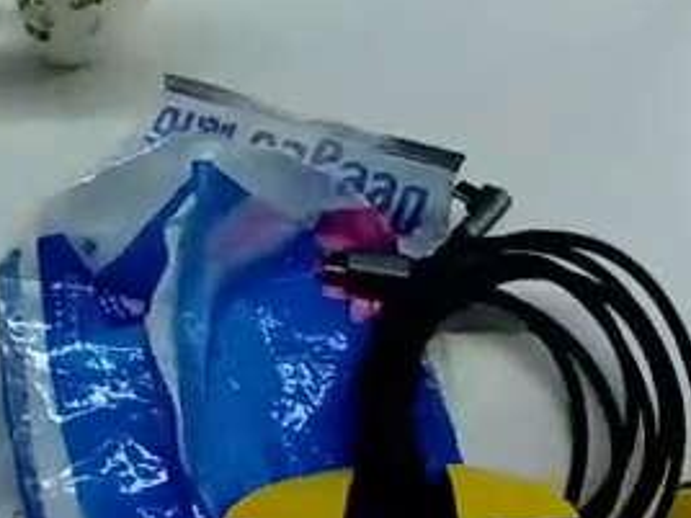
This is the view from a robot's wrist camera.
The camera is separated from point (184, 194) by 134 millimeters.
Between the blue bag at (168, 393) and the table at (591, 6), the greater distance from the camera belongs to the table.
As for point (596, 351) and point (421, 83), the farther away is point (421, 83).
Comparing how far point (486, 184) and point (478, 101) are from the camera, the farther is point (478, 101).
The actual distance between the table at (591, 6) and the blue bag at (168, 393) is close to 315 millimeters.
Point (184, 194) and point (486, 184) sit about 102 millimeters from each other.
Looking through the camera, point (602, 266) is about 165 millimeters away.
